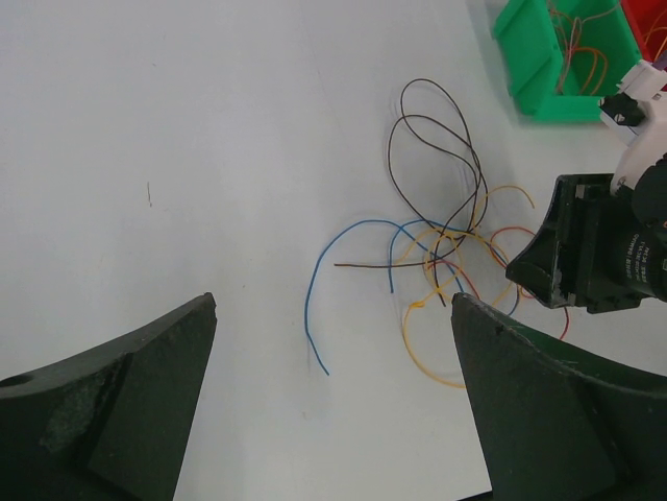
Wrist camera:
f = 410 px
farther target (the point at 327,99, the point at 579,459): The point at 327,99.
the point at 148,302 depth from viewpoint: 34.9 cm.
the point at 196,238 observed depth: 37.4 cm.
